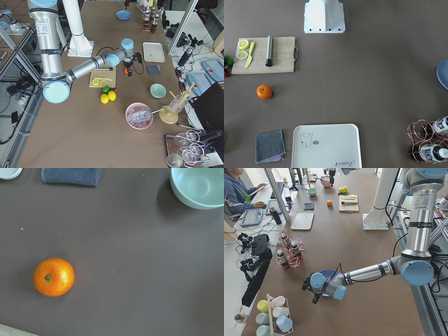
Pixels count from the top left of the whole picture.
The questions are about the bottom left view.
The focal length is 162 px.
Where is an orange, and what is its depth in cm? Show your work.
Location: (54, 277)
Endpoints: (54, 258), (54, 296)
Span in the image = 296 - 258 = 38 px
True span ≈ 6.9 cm
Depth = focal length · true span / span in the image = 162 · 6.9 / 38 = 29.4 cm
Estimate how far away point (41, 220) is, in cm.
35.3
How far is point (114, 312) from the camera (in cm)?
31.8
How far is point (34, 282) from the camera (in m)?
0.286
